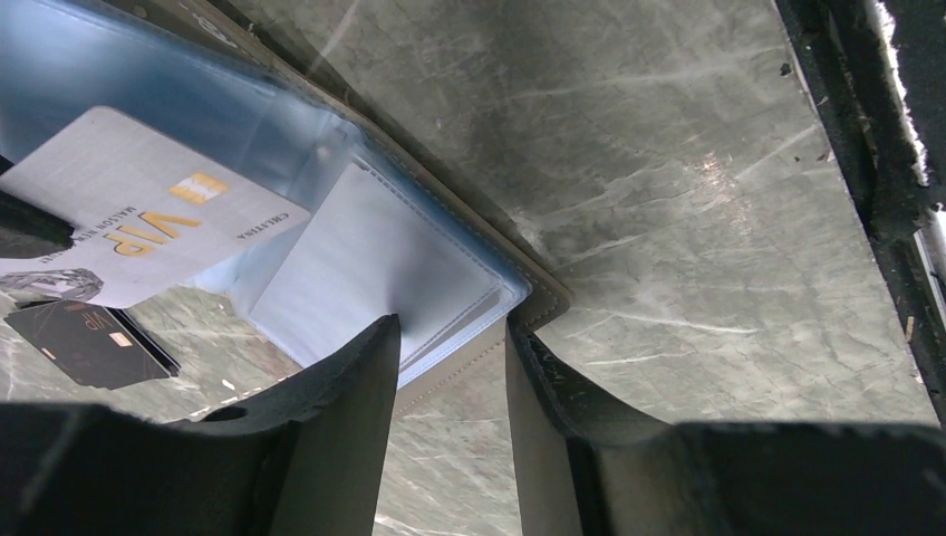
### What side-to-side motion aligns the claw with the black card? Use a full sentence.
The lateral shift required before the jaws line up with the black card is 18.6 cm to the left.

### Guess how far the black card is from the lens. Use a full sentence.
The camera sees the black card at a depth of 23.7 cm.

